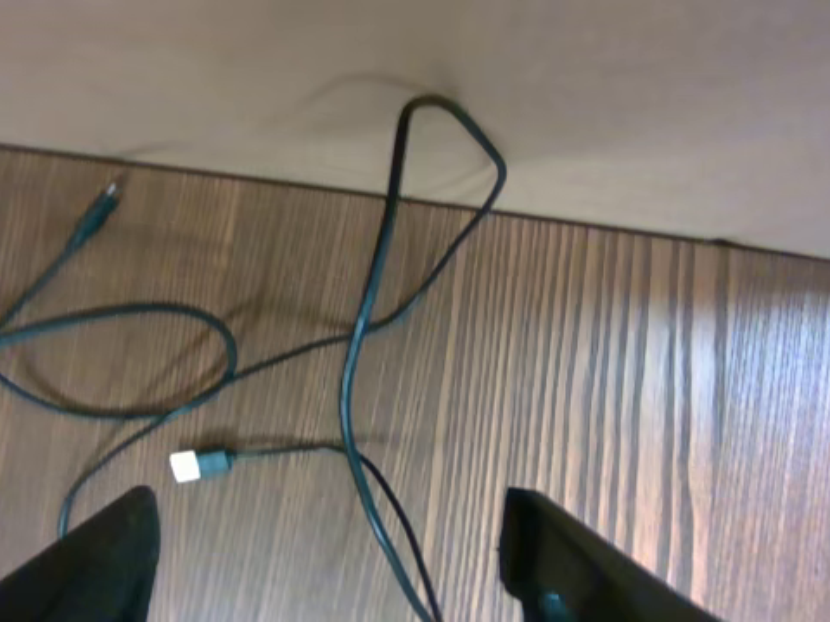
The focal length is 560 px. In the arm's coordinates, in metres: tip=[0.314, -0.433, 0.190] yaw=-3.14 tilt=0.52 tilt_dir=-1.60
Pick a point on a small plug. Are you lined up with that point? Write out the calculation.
Small plug: at (104, 206)
Where the gripper would land: (332, 413)
Error right in the image ~ -0.123 m
Error up in the image ~ 0.108 m
Image right, in the arm's axes = (cos(yaw), sin(yaw)) = (cos(-3.14), sin(-3.14)) = (-1.000, -0.002)
Image up, in the arm's axes = (-sin(yaw), cos(yaw)) = (0.002, -1.000)
Move = error right * image right + error up * image up = -0.123 * (-1.000, -0.002) + 0.108 * (0.002, -1.000) = (0.123, -0.108) m
Goal = tip + move = (0.314, -0.433) + (0.123, -0.108) = (0.437, -0.541) m
Distance to move = sqrt(0.123**2 + (-0.108)**2) = 0.164 m
Lined up (within 0.02 m)? 0.164 >= 0.02, so no
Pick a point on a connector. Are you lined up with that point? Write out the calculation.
Connector: at (196, 465)
Where the gripper would land: (332, 413)
Error right in the image ~ -0.069 m
Error up in the image ~ -0.027 m
Image right, in the arm's axes = (cos(yaw), sin(yaw)) = (cos(-3.14), sin(-3.14)) = (-1.000, -0.002)
Image up, in the arm's axes = (-sin(yaw), cos(yaw)) = (0.002, -1.000)
Move = error right * image right + error up * image up = -0.069 * (-1.000, -0.002) + (-0.027) * (0.002, -1.000) = (0.069, 0.027) m
Goal = tip + move = (0.314, -0.433) + (0.069, 0.027) = (0.383, -0.406) m
Distance to move = sqrt(0.069**2 + 0.027**2) = 0.074 m
Lined up (within 0.02 m)? 0.074 >= 0.02, so no
